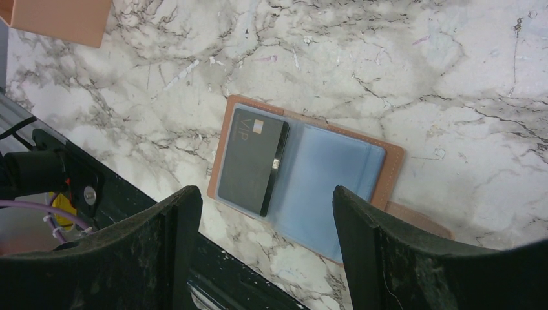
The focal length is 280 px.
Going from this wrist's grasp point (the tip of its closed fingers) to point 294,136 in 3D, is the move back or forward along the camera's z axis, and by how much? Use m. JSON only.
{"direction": "forward", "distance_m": 0.080}

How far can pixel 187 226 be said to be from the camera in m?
0.126

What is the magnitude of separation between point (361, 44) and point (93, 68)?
0.356 m

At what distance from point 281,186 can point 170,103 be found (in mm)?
163

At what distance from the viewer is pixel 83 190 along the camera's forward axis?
39.8 centimetres

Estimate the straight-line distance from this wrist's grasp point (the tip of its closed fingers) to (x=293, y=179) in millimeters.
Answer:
83

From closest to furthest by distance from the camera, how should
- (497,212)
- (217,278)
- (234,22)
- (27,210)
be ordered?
(497,212) → (234,22) → (217,278) → (27,210)

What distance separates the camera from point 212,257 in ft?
0.976

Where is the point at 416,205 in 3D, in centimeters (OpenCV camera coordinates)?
(9.9, 3.4, 19.6)

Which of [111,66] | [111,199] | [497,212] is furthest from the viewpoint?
[111,199]

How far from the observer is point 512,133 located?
167 mm

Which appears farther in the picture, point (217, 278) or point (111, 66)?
point (111, 66)

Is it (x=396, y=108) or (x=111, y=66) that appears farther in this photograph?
(x=111, y=66)

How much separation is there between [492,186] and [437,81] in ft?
0.248

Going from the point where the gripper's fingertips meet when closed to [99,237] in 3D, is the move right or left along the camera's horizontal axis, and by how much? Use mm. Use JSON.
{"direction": "left", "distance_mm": 46}

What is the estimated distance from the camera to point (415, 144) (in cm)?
19.3

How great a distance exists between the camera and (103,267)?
0.218ft

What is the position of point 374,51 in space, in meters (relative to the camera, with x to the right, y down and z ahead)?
(0.071, -0.076, 0.201)

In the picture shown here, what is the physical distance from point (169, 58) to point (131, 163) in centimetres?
14.2

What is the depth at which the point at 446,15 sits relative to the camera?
0.178 metres

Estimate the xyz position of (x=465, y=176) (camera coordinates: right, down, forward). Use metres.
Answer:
(0.123, 0.013, 0.180)

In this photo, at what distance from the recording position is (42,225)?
0.489 m

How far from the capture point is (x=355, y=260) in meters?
0.107

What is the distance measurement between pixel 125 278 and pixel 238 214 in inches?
7.90

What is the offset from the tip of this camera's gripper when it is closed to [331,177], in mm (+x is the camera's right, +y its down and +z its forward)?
(48, -3, 63)

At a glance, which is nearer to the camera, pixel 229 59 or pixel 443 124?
pixel 443 124

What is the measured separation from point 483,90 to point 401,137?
54 mm
